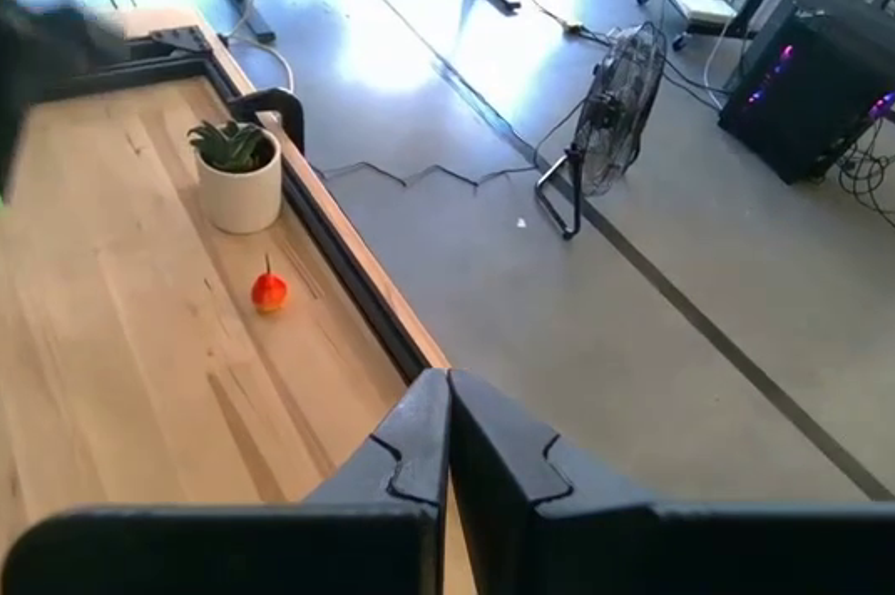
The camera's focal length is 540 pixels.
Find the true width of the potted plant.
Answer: roughly 7 centimetres
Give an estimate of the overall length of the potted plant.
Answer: roughly 10 centimetres
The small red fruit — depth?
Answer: roughly 46 centimetres
